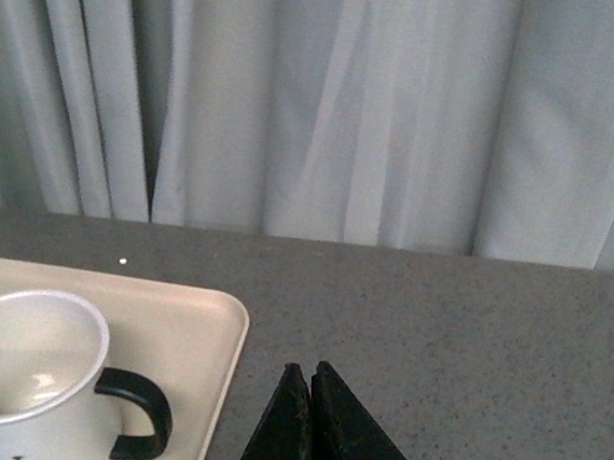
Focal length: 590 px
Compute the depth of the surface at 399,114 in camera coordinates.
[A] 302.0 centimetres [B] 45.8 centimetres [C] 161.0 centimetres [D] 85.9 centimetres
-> [B] 45.8 centimetres
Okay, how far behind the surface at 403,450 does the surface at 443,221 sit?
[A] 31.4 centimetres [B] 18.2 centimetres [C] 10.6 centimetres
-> [B] 18.2 centimetres
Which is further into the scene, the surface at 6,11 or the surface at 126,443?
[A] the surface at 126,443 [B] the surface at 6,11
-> [B] the surface at 6,11
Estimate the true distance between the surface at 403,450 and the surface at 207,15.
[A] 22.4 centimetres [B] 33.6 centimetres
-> [B] 33.6 centimetres
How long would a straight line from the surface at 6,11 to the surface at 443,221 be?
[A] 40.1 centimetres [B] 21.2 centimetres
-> [A] 40.1 centimetres
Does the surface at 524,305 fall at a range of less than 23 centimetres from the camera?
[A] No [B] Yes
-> [A] No
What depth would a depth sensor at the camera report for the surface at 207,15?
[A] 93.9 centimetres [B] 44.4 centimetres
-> [B] 44.4 centimetres
